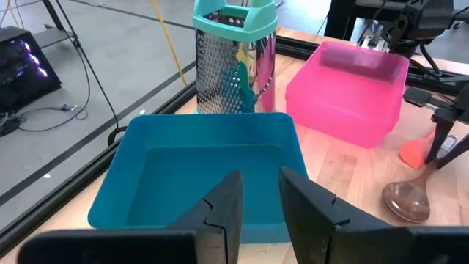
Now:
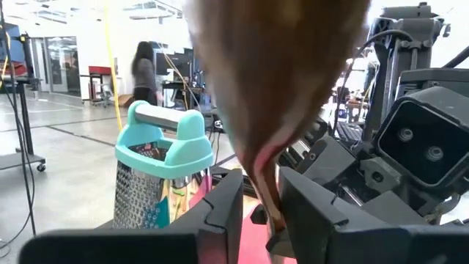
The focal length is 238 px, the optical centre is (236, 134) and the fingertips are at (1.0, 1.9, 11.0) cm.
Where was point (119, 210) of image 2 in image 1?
[199, 73]
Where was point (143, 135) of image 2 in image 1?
[213, 3]
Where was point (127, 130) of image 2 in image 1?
[200, 0]
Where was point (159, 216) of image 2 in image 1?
[236, 75]
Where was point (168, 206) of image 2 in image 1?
[246, 68]
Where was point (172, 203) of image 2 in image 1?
[247, 64]
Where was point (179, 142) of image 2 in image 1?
[256, 9]
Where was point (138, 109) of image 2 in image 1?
out of view
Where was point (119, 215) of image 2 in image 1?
[201, 78]
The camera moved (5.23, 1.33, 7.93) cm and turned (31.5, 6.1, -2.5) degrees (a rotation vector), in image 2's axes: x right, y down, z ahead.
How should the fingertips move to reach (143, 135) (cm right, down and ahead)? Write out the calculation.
Match in image 1: (213, 3)
Lens distortion: small
With the camera's turn undone = (213, 3) rotated by (-31.5, -6.1, 2.5) degrees = (193, 143)
Parallax in x = 193 - 143 = 50 px
Pixels from centre = 193 - 236 = -43 px
Depth = (focal length * move right - pixels from centre * move ahead) / parallax = (238 * 5.23 - (-43) * 7.93) / 50 = (1244.74 - (-340.99)) / 50 = 1585.73 / 50 = 31.7 cm
Right of the camera = (x - centre x) * depth / focal length = (143 - 236) * 31.7 / 238 = -12.4 cm
Down from the camera = (y - centre y) * depth / focal length = (135 - 134) * 31.7 / 238 = 0.1 cm
Offset = (right, down, depth) - fingertips = (-12.4, 0.1, 31.7) - (1.0, 1.9, 11.0) = (-13.4, -1.8, 20.7) cm
If I closed now, would that point be between the fingertips? no
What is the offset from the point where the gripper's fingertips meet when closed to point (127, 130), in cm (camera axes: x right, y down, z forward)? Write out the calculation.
Match in image 1: (200, 0)
Lens distortion: small
With the camera's turn undone = (200, 0) rotated by (-31.5, -6.1, 2.5) degrees = (182, 140)
Parallax in x = 182 - 127 = 55 px
Pixels from centre = 182 - 236 = -54 px
Depth = (focal length * move right - pixels from centre * move ahead) / parallax = (238 * 5.23 - (-54) * 7.93) / 55 = (1244.74 - (-428.22)) / 55 = 1672.96 / 55 = 30.4 cm
Right of the camera = (x - centre x) * depth / focal length = (127 - 236) * 30.4 / 238 = -13.9 cm
Down from the camera = (y - centre y) * depth / focal length = (130 - 134) * 30.4 / 238 = -0.5 cm
Offset = (right, down, depth) - fingertips = (-13.9, -0.5, 30.4) - (1.0, 1.9, 11.0) = (-14.9, -2.4, 19.4) cm
If I closed now, would that point be between the fingertips? no
